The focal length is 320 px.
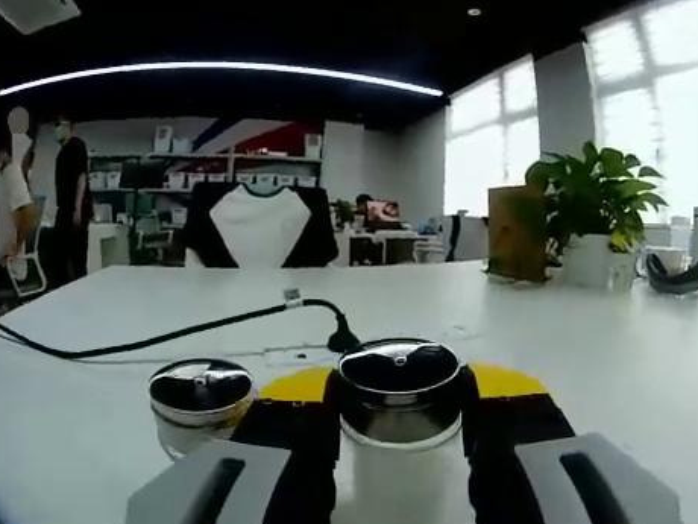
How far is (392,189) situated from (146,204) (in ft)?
12.158

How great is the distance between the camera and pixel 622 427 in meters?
0.148

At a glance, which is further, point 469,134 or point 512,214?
point 469,134

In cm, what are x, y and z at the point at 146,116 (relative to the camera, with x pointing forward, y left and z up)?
(384.2, 323.9, 206.0)

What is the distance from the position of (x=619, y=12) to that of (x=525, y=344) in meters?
2.833

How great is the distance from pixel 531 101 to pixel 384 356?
3.300 m

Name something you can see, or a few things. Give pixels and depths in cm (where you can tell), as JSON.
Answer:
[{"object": "white table", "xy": [636, 368], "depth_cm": 22.0}, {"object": "potted plant", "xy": [595, 210], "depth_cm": 56.8}, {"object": "seasoning bottle", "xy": [399, 438], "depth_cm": 10.1}, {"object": "black cable", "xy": [166, 336]}]

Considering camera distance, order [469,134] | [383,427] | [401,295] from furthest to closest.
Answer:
1. [469,134]
2. [401,295]
3. [383,427]

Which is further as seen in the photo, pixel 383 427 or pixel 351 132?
pixel 351 132

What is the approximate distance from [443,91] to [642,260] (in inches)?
152.19

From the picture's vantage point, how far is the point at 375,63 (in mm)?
3240

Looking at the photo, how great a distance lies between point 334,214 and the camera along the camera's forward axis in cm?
306.6

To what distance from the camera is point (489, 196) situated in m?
0.855

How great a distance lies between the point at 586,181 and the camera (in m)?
0.583

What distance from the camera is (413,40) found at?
2681 millimetres

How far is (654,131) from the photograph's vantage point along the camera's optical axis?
1295 mm

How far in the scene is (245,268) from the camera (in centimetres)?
90.9

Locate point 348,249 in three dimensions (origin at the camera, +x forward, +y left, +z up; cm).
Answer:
(289.4, 0.7, 10.9)
